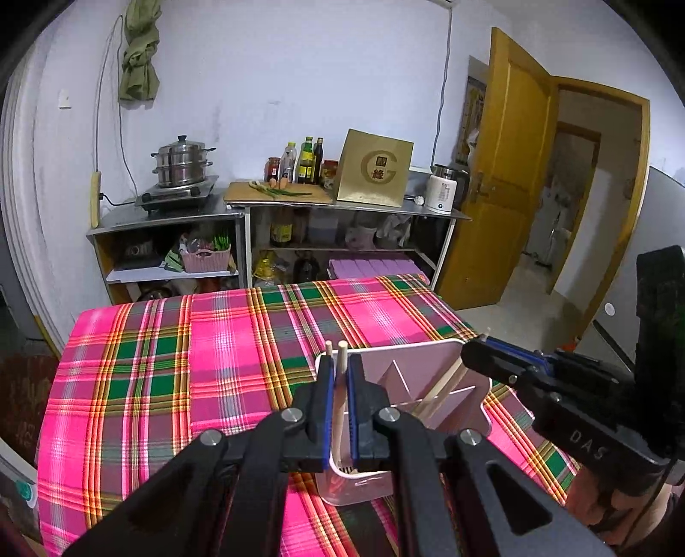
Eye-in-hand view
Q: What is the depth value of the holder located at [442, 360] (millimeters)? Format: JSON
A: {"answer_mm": 242}
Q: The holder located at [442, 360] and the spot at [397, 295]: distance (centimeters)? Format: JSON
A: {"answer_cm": 30.3}
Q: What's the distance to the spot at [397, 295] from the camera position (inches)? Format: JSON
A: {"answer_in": 21.2}
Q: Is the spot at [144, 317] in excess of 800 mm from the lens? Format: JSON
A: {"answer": false}
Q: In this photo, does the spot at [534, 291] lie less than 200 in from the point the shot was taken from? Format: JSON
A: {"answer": true}
